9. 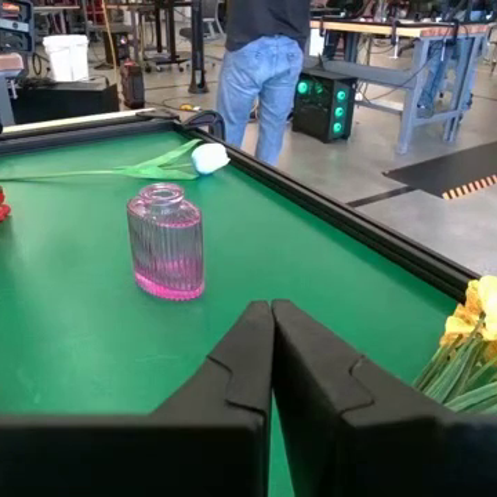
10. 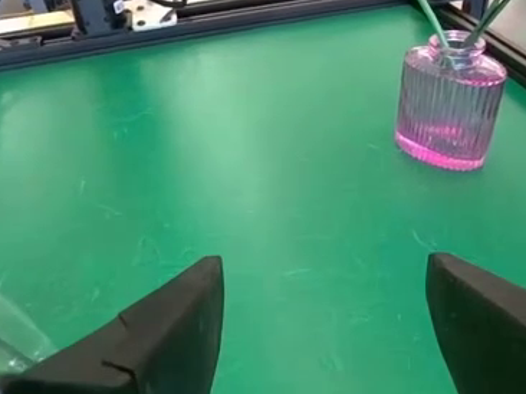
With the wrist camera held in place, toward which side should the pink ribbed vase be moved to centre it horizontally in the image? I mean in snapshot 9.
Right.
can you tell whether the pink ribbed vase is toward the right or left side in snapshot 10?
Right.
